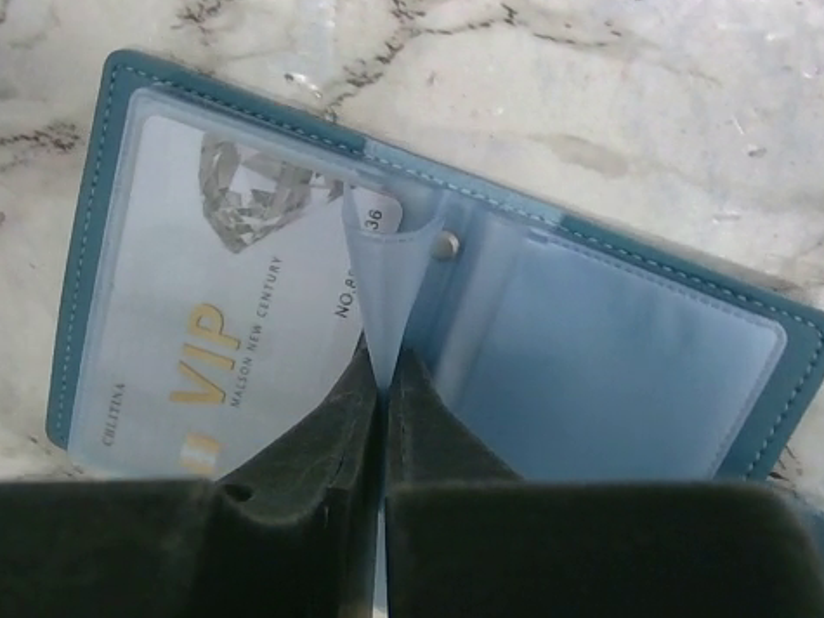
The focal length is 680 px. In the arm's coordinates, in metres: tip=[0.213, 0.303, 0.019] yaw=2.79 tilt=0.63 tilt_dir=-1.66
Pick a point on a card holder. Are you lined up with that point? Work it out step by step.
Card holder: at (595, 355)
Going straight down, the gripper lands at: (396, 355)
Error right in the picture ≈ 0.043 m
Error up in the picture ≈ 0.006 m
Picture right, in the arm's axes = (cos(yaw), sin(yaw)) = (cos(2.79), sin(2.79)) = (-0.939, 0.344)
Picture up, in the arm's axes = (-sin(yaw), cos(yaw)) = (-0.344, -0.939)
Move = error right * picture right + error up * picture up = 0.043 * (-0.939, 0.344) + 0.006 * (-0.344, -0.939) = (-0.042, 0.009) m
Target = tip + move = (0.213, 0.303) + (-0.042, 0.009) = (0.171, 0.312) m
Length of the move = sqrt((-0.042)^2 + 0.009^2) = 0.043 m
Lined up (within 0.02 m)? 0.043 >= 0.02, so no
